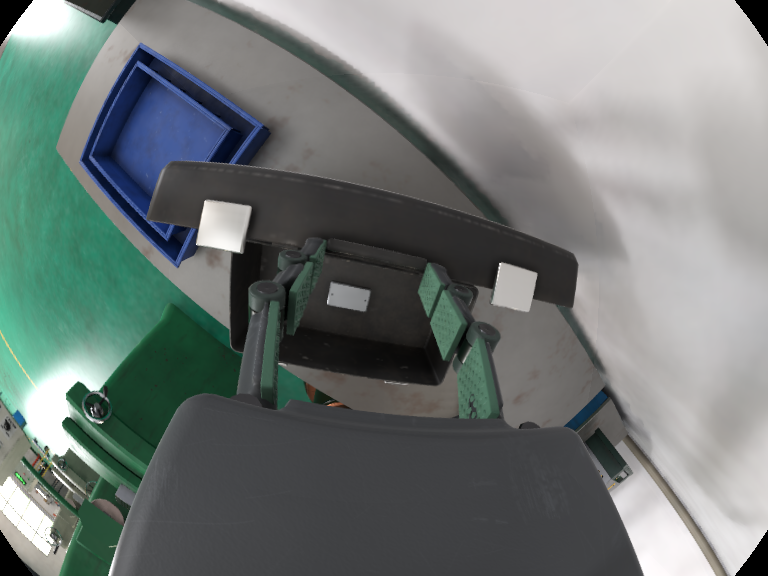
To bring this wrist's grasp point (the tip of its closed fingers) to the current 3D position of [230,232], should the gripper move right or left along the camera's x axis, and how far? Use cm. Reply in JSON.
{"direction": "left", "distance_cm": 10.0}

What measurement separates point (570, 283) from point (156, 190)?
0.37 m

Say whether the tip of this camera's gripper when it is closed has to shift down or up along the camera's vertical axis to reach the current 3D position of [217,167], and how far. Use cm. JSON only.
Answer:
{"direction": "up", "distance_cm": 8.6}

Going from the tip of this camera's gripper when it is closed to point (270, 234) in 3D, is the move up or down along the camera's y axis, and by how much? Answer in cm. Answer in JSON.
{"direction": "up", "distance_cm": 3.1}

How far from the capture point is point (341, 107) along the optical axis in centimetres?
41.6

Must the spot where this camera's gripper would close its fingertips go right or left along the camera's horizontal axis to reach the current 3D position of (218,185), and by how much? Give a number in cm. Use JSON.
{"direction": "left", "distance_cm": 11.6}

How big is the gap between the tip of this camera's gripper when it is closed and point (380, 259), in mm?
18

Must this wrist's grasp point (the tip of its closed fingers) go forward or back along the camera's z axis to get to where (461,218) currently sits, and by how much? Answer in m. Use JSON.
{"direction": "forward", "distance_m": 0.025}

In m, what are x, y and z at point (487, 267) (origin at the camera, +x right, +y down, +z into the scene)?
(0.079, -0.016, 0.199)

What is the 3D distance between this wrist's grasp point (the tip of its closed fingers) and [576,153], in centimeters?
20.9

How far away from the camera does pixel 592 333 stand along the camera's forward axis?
1.917 ft

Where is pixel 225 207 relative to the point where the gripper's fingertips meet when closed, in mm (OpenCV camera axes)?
(-104, -51, -8)

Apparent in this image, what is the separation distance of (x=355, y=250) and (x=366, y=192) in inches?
1.71

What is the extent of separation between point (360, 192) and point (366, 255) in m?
0.05

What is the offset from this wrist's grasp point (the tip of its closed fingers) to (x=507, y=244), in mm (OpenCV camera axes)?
(104, -29, 31)

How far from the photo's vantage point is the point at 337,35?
0.27 m

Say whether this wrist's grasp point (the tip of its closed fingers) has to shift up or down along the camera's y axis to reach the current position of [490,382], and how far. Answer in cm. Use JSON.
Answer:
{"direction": "down", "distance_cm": 3.9}

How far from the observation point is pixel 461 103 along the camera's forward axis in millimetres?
260

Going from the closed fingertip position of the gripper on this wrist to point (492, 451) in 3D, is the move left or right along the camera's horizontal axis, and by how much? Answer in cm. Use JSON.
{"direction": "right", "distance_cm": 2.7}

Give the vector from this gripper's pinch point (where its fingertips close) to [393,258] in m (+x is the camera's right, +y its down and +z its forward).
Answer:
(0.012, -0.014, 0.012)
